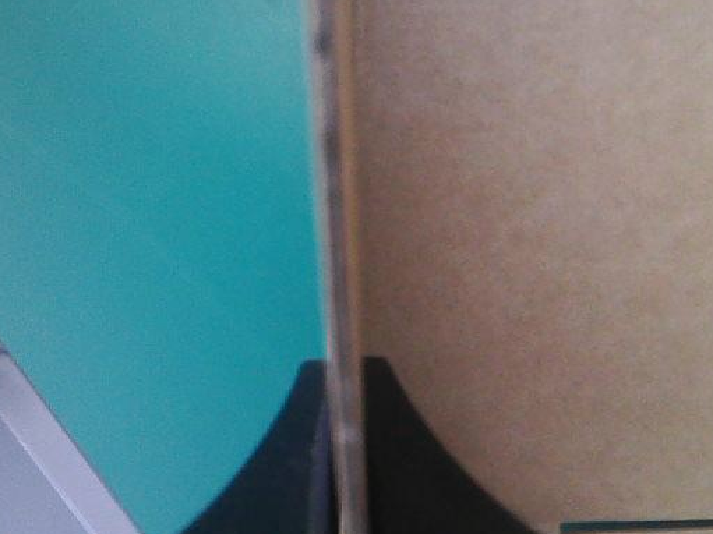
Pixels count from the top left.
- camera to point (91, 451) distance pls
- approx. 44.2 cm
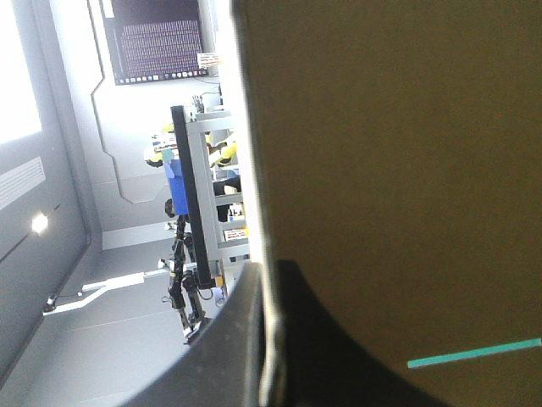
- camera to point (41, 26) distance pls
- approx. 441.2 cm
